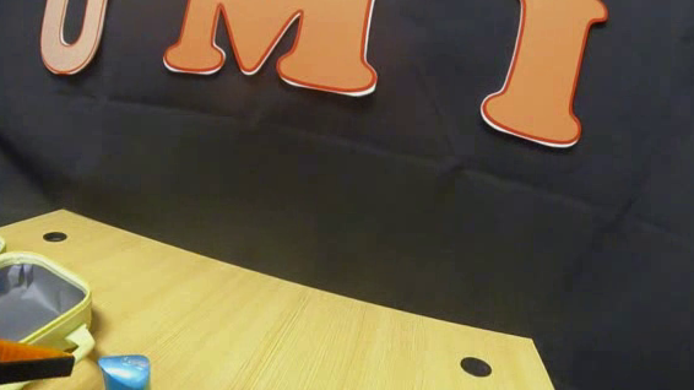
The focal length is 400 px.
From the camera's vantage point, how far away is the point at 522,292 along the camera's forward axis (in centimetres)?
60.1

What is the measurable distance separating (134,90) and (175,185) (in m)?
0.22

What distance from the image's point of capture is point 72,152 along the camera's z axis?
2.292ft

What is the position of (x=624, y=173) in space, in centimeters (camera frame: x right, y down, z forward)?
(43.4, -5.1, 49.9)

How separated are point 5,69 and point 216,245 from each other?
0.80m

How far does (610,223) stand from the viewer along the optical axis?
1.729 feet

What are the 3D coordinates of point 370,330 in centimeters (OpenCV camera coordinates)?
(4.1, 24.0, 58.5)

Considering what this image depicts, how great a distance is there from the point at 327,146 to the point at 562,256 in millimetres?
425

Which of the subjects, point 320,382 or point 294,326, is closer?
point 320,382

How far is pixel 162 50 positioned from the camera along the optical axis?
1.944ft

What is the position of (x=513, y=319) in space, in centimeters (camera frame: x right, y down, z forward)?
(30.0, 23.9, 62.0)

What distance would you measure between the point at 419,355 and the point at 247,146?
46.1cm

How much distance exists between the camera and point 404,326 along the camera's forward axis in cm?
61.4

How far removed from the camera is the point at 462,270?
61.4 centimetres

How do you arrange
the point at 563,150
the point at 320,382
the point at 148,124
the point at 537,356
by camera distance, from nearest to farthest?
1. the point at 320,382
2. the point at 563,150
3. the point at 537,356
4. the point at 148,124

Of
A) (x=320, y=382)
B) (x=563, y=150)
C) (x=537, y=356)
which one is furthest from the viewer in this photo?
(x=537, y=356)

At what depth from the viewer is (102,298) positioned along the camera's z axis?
507 millimetres

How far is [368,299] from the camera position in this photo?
0.67 meters

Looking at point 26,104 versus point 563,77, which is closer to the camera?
point 563,77

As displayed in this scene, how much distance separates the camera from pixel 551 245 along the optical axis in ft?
1.85

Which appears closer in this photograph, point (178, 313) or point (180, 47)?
point (178, 313)

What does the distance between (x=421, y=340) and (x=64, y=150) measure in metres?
0.84

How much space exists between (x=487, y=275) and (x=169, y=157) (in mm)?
597
